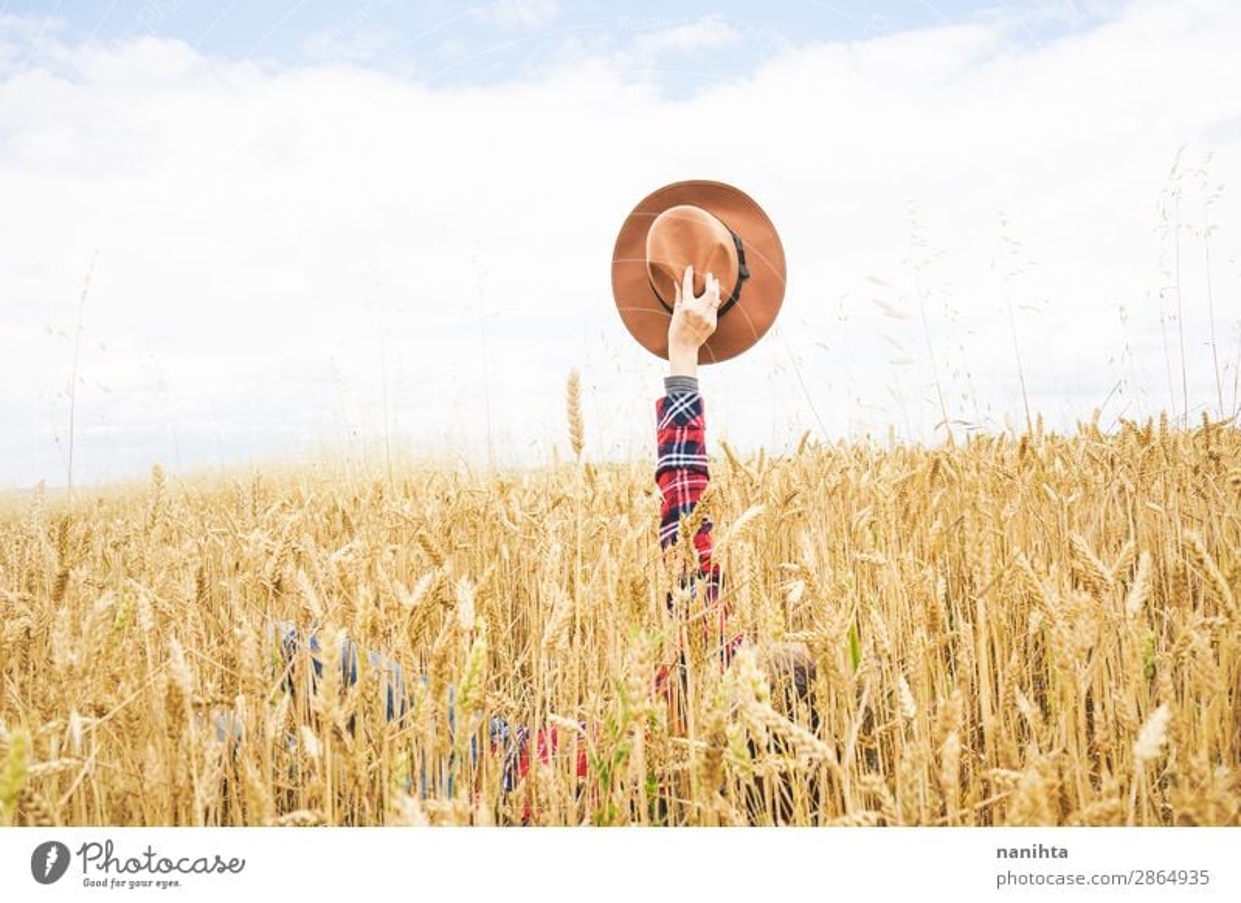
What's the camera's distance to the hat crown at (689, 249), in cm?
Close to 200.8cm.

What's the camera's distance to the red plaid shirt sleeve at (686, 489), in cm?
Close to 191.2cm.

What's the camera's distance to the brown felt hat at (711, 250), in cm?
Close to 200.0cm.

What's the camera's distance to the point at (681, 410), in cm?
Close to 192.0cm.

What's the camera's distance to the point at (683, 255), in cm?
Close to 201.0cm.

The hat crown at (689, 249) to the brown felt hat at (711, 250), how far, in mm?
Straight line: 43mm.

